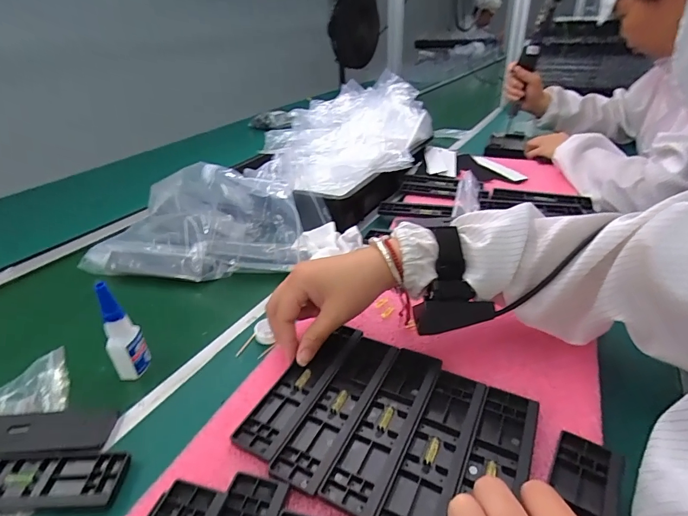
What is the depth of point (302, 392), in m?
0.36
